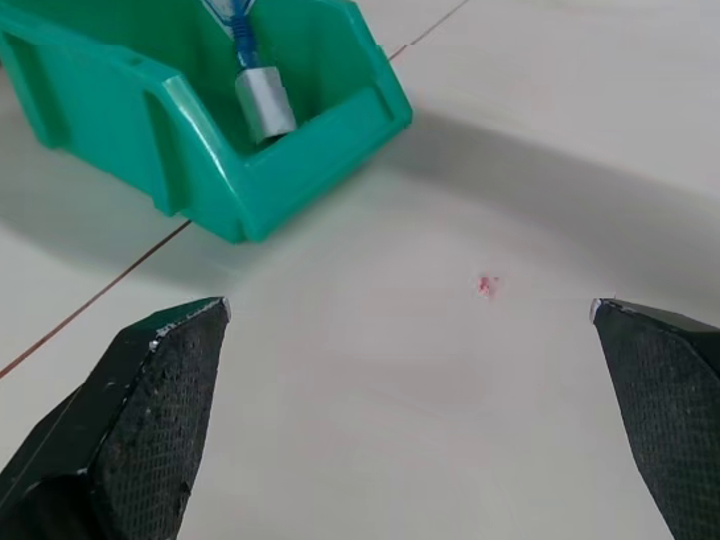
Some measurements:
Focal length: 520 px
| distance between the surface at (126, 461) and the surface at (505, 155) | 28 cm |
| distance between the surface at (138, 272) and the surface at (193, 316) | 15 cm |
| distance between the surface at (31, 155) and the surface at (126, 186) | 6 cm |
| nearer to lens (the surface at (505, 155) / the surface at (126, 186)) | The surface at (126, 186) |
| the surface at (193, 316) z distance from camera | 9 cm |
